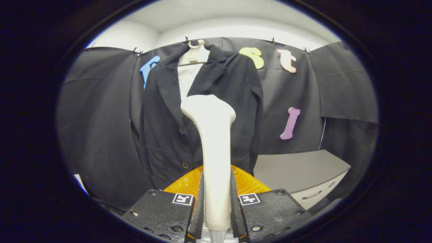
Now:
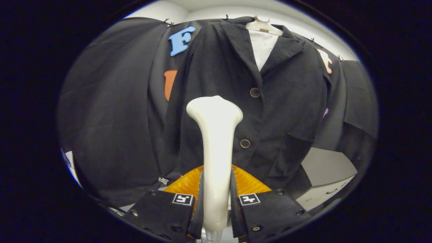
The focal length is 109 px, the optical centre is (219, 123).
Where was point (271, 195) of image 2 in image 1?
on the gripper
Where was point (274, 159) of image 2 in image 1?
hidden
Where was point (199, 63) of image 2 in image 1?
[147, 112]
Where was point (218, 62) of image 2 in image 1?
[157, 110]
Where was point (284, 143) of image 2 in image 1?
hidden
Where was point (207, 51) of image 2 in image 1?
[150, 101]
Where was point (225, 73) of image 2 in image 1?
[162, 118]
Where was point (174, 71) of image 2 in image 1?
hidden
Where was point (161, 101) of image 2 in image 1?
hidden
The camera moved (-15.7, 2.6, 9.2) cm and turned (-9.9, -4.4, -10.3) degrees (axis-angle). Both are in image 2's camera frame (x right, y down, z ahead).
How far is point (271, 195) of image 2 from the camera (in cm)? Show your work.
Same point in image 1: it moves with the camera, so can't triangulate
Depth ≈ 5.8 cm
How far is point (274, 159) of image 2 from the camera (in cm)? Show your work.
Same point in image 1: hidden, so can't triangulate
Depth ≈ 23.3 cm
